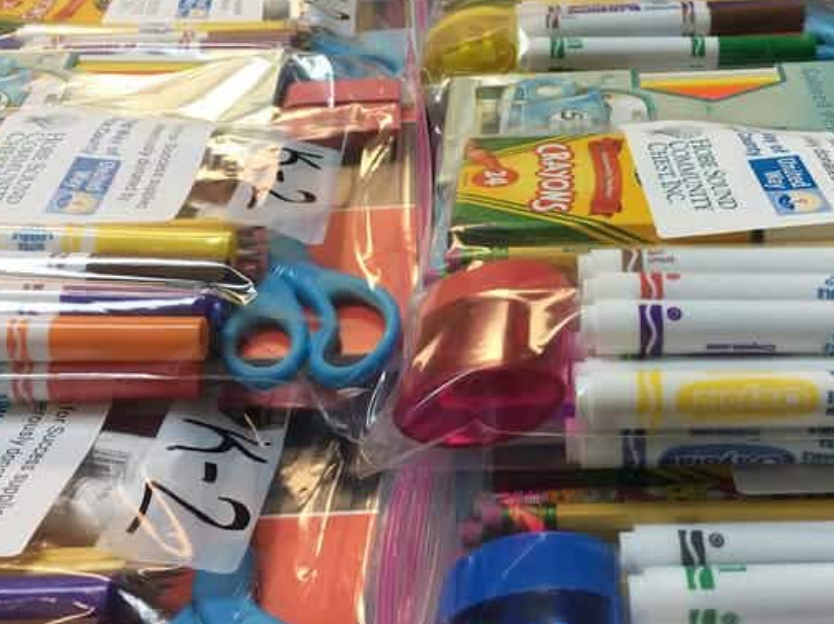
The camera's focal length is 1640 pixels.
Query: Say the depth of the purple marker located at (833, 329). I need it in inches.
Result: roughly 17.7 in
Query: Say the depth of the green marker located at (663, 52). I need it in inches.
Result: roughly 25.3 in
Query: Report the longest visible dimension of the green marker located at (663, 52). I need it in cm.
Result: roughly 11.5 cm
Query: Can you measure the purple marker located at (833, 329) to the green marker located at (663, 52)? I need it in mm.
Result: roughly 221 mm
